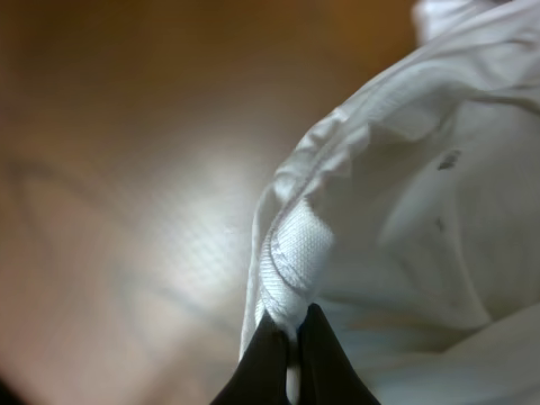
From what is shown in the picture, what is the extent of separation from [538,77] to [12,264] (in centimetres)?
37.1

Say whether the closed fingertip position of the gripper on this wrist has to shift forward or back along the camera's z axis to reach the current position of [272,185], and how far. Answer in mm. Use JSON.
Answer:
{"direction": "forward", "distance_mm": 131}

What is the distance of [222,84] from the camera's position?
8.82 inches

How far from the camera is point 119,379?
29.1 cm

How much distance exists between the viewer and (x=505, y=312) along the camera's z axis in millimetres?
197

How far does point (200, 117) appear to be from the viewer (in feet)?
0.76

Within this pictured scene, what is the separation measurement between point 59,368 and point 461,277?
0.31 metres

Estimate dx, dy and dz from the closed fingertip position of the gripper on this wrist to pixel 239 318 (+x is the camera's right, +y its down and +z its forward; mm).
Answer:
(-27, 46, 159)

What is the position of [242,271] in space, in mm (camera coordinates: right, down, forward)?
(-18, 46, 245)

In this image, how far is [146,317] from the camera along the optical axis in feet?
0.89

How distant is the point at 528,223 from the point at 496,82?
0.254ft

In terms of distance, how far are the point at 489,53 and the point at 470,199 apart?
76mm

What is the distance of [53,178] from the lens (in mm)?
268

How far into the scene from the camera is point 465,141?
0.19m

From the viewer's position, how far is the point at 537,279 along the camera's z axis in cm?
19.3

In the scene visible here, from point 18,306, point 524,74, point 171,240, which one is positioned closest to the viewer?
point 524,74

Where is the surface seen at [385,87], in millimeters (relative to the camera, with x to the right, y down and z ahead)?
(60, -60, 186)

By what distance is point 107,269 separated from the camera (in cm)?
27.2

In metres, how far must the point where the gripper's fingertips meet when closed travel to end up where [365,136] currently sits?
0.12

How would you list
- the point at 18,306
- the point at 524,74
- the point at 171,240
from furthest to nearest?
the point at 18,306
the point at 171,240
the point at 524,74

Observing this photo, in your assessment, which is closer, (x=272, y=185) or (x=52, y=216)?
(x=272, y=185)

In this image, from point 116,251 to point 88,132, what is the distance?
0.09 metres

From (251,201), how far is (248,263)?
0.138ft

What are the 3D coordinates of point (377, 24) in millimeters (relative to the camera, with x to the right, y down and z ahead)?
(59, -97, 195)

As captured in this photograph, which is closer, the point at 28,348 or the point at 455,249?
the point at 455,249

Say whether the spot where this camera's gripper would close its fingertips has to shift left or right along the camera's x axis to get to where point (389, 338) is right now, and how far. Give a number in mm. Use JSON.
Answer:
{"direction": "right", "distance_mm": 62}

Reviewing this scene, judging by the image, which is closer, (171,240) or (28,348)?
(171,240)
